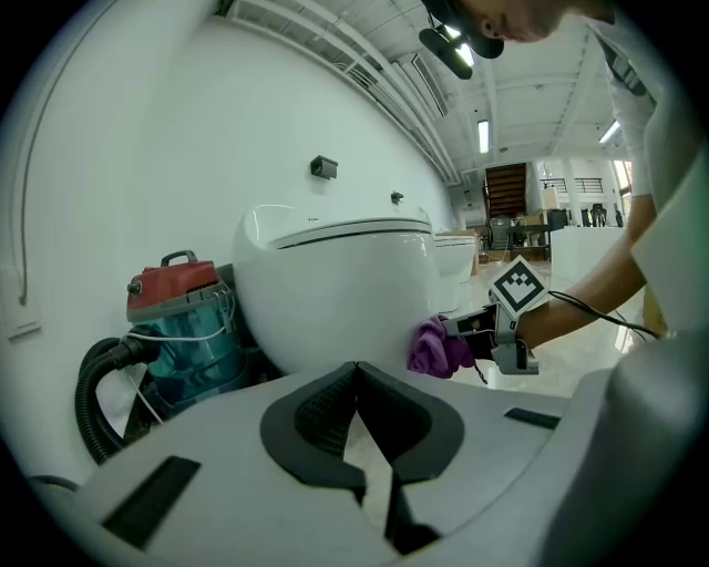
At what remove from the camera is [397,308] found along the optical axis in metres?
0.279

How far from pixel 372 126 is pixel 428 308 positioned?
7.817ft

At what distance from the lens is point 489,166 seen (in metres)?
3.550

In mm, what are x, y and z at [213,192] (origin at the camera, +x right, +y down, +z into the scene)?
(-696, -440, 623)

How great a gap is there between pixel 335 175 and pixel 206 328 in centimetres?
120.0

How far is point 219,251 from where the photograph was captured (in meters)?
0.675

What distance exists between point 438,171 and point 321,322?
211.84 inches

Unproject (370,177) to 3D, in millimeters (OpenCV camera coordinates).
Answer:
(169, -1077, 1577)

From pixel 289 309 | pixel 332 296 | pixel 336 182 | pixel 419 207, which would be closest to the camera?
pixel 332 296

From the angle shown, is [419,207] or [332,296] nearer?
[332,296]

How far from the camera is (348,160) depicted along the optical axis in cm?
132.7

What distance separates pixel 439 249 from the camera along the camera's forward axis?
87.3 centimetres

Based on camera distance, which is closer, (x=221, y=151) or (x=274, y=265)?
(x=274, y=265)

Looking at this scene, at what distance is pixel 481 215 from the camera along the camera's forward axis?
200.73 inches

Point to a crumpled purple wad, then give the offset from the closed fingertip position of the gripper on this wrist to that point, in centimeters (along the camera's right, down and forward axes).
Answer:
(434, 348), offset (12.8, 6.0, 14.6)

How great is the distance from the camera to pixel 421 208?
6.774 ft

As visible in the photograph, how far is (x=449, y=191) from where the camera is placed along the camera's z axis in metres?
5.248

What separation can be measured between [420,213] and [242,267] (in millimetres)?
2170
